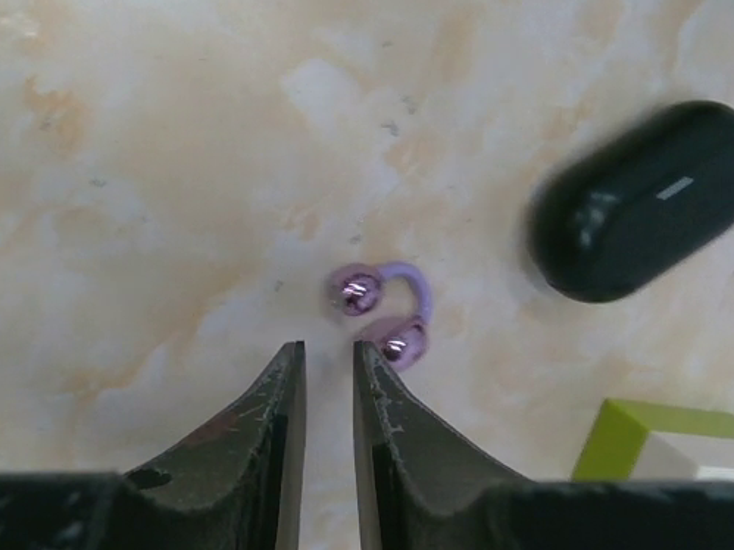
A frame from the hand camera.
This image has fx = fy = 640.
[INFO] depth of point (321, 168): 149 millimetres
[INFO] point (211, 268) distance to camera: 148 millimetres
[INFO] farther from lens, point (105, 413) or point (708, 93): point (708, 93)
